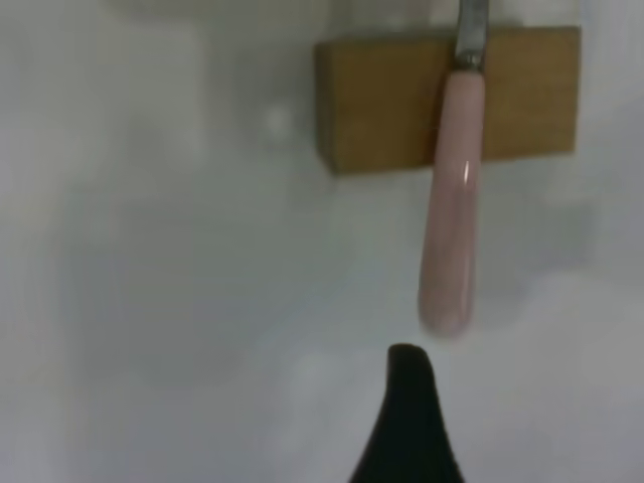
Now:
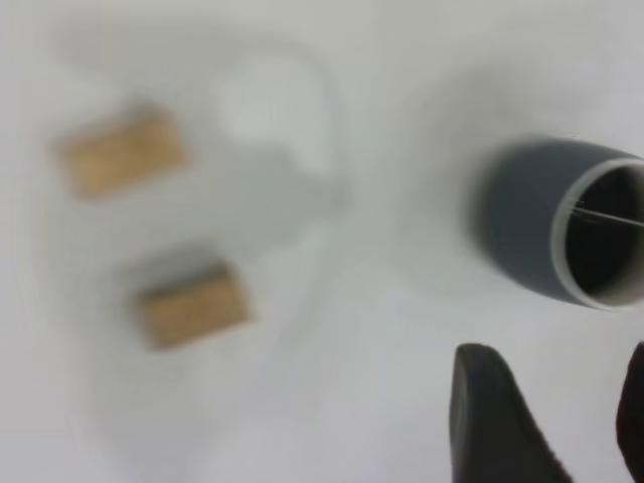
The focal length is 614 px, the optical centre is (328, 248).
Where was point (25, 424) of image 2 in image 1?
[42, 265]
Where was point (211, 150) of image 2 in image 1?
out of view
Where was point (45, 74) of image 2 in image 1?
out of view
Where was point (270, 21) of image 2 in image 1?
out of view
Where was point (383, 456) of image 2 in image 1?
[629, 463]
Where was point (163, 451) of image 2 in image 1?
[278, 372]
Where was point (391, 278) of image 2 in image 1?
out of view
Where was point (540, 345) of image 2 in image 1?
out of view
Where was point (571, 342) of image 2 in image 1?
out of view
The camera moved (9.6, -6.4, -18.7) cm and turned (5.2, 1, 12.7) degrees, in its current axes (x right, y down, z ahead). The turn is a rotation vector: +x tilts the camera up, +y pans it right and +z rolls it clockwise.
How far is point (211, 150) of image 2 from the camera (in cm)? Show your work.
In image 1: out of view, so can't triangulate
Estimated depth ≈ 36.2 cm
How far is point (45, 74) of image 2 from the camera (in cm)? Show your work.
In image 1: out of view, so can't triangulate
Estimated depth ≈ 33.6 cm
